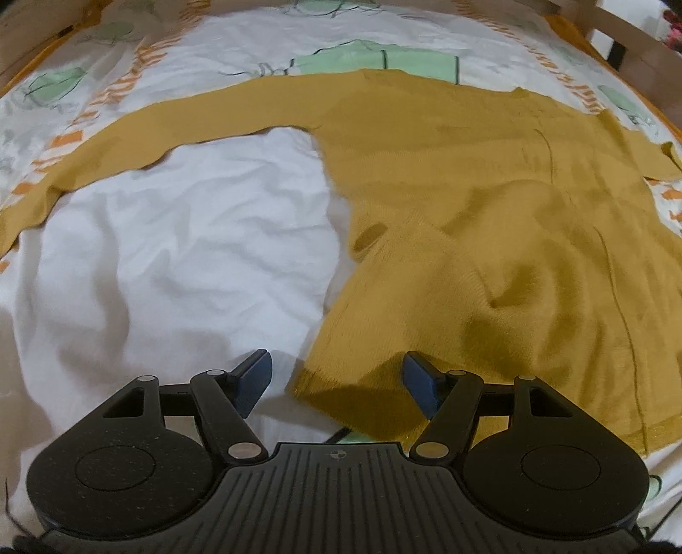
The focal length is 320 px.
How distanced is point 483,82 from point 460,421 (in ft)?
1.478

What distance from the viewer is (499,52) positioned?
1.444ft

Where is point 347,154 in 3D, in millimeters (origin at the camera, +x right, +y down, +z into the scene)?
(8, -101, 234)

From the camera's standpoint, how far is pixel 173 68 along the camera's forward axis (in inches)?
14.95

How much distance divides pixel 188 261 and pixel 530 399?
7.62 inches

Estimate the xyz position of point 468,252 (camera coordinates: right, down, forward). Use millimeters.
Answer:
(80, -20, 181)

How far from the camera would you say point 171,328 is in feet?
0.523

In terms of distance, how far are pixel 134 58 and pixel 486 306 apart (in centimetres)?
75.7

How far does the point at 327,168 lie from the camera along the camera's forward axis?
0.749ft

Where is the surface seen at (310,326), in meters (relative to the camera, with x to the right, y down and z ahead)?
(-0.014, 0.022, 0.163)

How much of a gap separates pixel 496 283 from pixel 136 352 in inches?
8.32

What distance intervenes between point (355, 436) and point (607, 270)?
0.216 meters

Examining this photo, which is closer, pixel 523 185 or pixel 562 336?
pixel 562 336

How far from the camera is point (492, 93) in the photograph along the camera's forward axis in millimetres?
319

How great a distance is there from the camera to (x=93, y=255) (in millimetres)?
182

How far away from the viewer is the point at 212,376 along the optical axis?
0.098m

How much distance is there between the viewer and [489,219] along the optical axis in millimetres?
196

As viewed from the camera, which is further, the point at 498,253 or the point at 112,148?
the point at 112,148

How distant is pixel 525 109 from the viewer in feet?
0.992

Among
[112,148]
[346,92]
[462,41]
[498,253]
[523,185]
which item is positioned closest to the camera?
[498,253]

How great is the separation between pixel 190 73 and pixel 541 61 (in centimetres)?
68.4

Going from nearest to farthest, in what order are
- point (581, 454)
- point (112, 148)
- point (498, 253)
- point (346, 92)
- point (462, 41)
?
point (581, 454) → point (498, 253) → point (112, 148) → point (346, 92) → point (462, 41)

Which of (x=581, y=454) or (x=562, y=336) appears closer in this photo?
(x=581, y=454)
